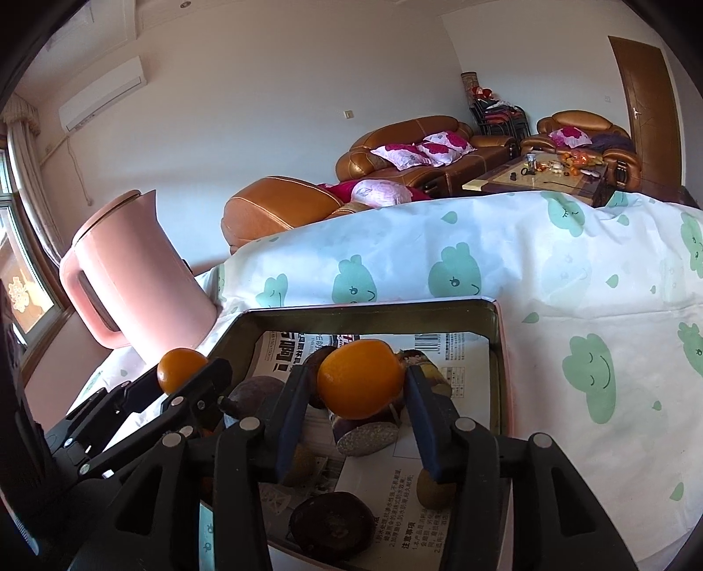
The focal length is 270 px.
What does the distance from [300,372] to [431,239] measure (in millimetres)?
164

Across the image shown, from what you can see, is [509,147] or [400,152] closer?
[400,152]

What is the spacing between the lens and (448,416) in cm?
7.7

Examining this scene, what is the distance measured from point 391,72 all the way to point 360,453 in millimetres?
3559

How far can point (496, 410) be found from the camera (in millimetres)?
130

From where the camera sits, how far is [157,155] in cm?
145.4

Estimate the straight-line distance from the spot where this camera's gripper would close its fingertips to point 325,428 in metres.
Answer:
0.057

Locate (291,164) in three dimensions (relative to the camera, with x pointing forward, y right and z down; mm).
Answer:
(2154, -566, -1245)

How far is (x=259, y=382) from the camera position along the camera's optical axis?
15.1 centimetres

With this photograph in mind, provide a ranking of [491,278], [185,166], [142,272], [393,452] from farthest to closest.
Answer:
[185,166] > [142,272] > [491,278] > [393,452]

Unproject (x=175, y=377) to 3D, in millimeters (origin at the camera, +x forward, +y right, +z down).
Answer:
(128, -104, 44)

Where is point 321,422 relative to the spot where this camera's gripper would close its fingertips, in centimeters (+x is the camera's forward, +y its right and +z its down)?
(3.5, -2.3, 4.2)

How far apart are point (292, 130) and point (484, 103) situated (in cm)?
274.5

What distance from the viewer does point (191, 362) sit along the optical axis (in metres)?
0.137

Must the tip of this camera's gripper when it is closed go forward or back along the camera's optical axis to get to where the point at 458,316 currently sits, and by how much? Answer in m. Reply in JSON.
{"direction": "forward", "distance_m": 0.032}

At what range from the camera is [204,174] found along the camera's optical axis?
1.756 metres

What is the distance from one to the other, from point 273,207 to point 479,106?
3.591 m

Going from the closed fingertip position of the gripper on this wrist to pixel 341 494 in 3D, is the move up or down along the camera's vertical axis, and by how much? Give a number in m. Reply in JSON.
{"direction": "down", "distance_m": 0.057}

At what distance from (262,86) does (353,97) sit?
0.965m

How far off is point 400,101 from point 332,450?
135.75 inches

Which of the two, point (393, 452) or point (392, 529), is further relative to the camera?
point (393, 452)

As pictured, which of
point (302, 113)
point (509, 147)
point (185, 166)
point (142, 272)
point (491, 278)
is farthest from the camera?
point (509, 147)

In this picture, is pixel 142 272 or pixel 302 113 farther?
pixel 302 113

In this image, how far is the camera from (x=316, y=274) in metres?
0.264

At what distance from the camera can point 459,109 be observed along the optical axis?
297.2 centimetres

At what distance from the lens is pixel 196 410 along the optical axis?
0.348ft

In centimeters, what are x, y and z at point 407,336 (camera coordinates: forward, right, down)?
(18.8, 3.8, 2.4)
